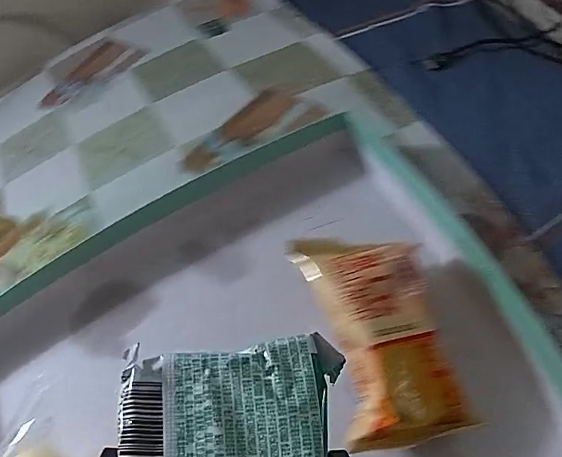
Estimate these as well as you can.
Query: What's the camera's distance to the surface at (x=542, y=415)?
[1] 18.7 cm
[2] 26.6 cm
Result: [1] 18.7 cm
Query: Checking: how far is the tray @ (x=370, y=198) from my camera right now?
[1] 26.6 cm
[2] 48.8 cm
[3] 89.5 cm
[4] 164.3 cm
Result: [1] 26.6 cm
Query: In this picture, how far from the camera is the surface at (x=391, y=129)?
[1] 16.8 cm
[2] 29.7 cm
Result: [2] 29.7 cm
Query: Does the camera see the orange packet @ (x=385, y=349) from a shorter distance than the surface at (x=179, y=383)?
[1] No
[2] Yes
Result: [1] No
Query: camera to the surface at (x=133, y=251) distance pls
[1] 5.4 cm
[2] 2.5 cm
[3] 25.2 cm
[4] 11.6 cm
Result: [3] 25.2 cm
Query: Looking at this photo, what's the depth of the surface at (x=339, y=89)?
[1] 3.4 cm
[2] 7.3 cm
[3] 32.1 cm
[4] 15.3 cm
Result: [3] 32.1 cm
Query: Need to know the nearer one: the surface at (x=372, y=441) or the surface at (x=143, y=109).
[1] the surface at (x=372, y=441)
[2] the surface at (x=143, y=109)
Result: [1] the surface at (x=372, y=441)
